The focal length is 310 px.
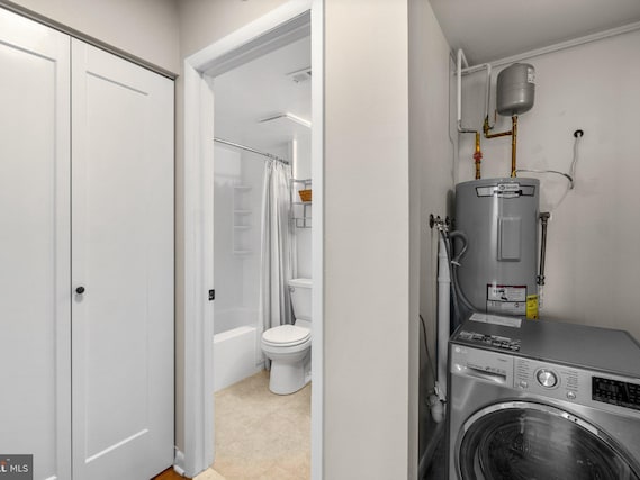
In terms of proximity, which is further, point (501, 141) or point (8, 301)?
point (501, 141)

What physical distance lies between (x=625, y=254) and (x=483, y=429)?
1.30 m

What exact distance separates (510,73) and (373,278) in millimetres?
1537

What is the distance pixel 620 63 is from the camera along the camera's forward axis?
1670mm

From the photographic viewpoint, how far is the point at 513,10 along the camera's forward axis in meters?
1.52

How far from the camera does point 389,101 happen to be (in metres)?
1.04

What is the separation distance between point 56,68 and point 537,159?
250 cm

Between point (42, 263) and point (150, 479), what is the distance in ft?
4.01

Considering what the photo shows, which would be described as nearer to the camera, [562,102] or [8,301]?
[8,301]

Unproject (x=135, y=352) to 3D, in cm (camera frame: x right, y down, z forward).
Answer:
(-93, 56, 152)

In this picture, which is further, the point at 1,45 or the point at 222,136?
the point at 222,136

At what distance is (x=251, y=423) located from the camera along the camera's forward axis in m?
2.09

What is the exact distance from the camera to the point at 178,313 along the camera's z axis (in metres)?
1.69

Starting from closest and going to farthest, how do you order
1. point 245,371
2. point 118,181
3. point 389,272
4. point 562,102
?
point 389,272 → point 118,181 → point 562,102 → point 245,371

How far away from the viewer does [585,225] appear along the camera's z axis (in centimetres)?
176

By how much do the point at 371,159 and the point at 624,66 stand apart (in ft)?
5.54

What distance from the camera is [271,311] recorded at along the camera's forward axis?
10.1 ft

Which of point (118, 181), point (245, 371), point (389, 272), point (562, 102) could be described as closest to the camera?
point (389, 272)

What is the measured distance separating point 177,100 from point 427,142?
1.36m

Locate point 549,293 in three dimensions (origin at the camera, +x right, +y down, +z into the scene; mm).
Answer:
(1376, 324, 1860)

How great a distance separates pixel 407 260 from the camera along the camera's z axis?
3.30ft

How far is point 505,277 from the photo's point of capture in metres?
1.60

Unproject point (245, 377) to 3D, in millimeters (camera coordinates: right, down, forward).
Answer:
(-693, 1274, 2826)
